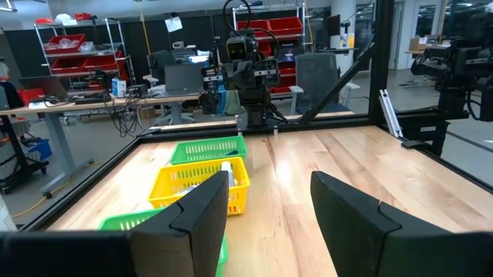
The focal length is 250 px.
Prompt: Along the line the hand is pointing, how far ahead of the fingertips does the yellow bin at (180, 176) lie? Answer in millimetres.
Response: 314 millimetres

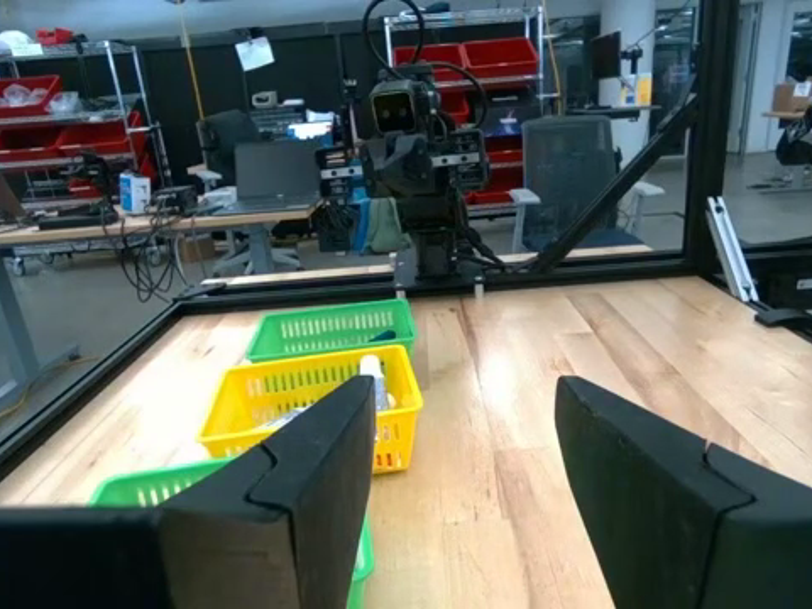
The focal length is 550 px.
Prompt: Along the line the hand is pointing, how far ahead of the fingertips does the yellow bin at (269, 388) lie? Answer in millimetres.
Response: 314 millimetres

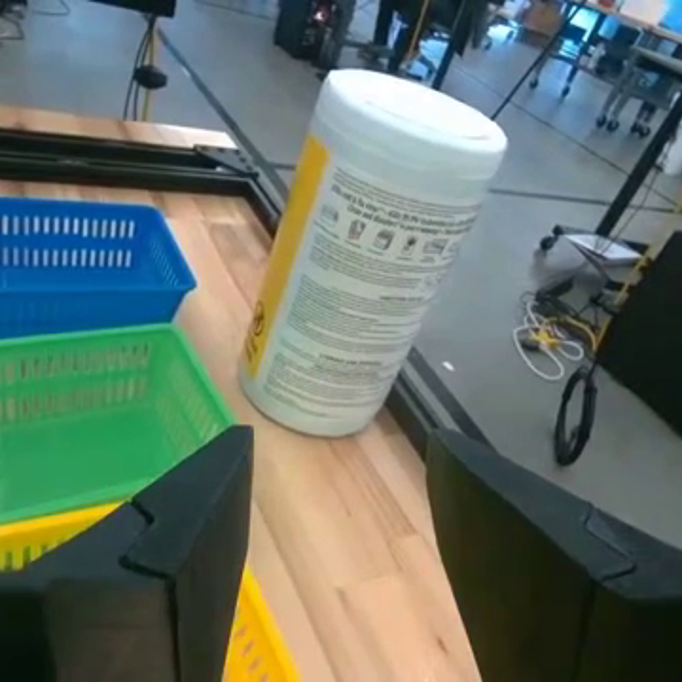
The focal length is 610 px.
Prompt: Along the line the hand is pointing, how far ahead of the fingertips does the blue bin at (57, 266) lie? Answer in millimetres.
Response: 370 millimetres

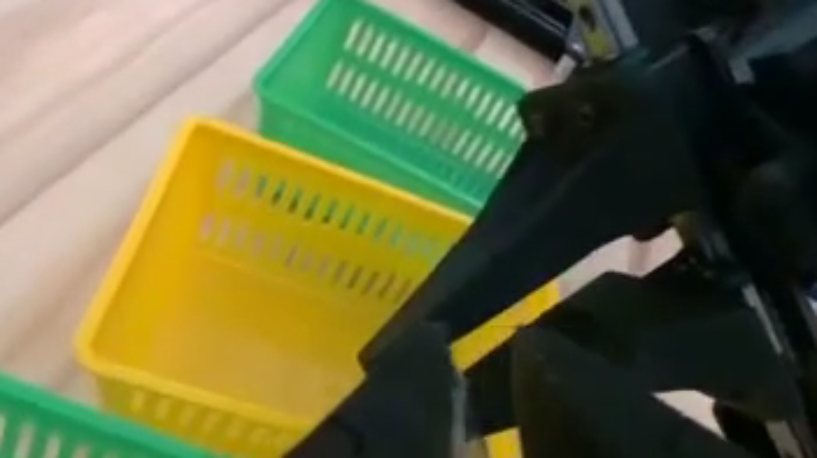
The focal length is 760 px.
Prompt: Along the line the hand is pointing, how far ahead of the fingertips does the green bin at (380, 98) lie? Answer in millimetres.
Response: 306 millimetres

